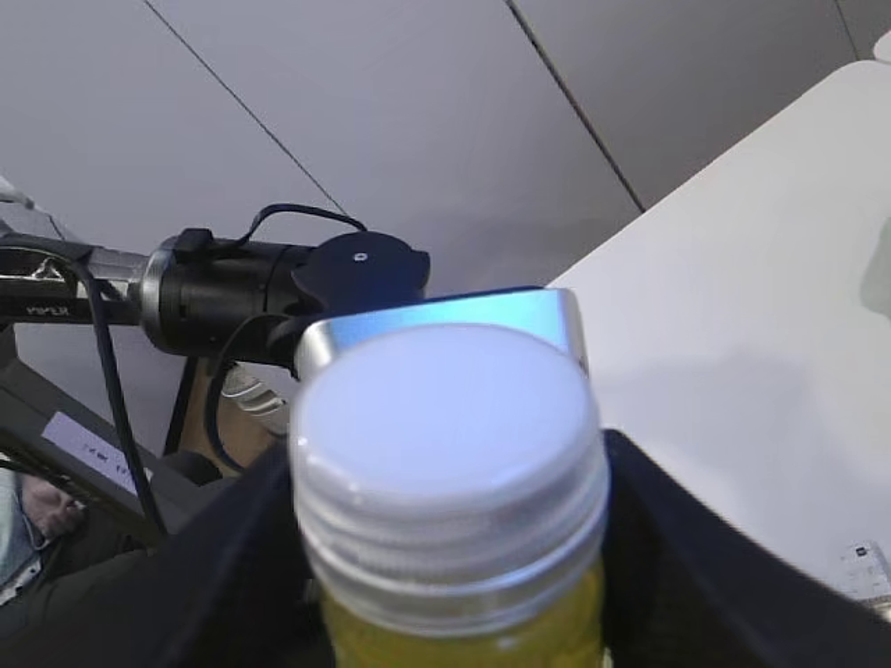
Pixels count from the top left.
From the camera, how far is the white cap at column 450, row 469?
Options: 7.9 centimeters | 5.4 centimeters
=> 7.9 centimeters
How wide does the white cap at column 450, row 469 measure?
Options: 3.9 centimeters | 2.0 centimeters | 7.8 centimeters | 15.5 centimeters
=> 3.9 centimeters
